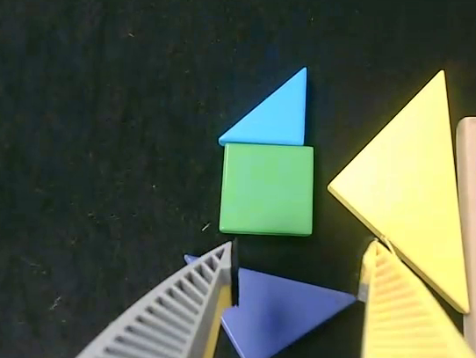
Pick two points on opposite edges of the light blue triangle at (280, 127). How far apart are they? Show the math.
Real size: about 2.3 cm
Edges: (260, 103), (295, 144)
Apparent size = sqrt((295 - 260)^2 + (144 - 103)^2) = 54 px
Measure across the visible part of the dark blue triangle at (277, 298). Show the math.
Real size: about 2.7 cm
Edges: (261, 273), (303, 336)
Apparent size = sqrt((303 - 261)^2 + (336 - 273)^2) = 76 px
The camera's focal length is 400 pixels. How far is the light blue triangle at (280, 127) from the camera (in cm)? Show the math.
Distance = focal length * real size / apparent size = 400 * 2.3 / 54 = 17.0 cm
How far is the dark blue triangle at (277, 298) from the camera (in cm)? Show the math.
Distance = focal length * real size / apparent size = 400 * 2.7 / 76 = 14.2 cm
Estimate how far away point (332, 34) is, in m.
0.184
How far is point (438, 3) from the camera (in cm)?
18.5
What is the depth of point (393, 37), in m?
0.182
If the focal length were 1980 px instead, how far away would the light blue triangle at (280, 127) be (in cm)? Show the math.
Distance = focal length * real size / apparent size = 1980 * 2.3 / 54 = 84.3 cm
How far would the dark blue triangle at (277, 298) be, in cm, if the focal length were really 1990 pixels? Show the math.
Distance = focal length * real size / apparent size = 1990 * 2.7 / 76 = 70.7 cm
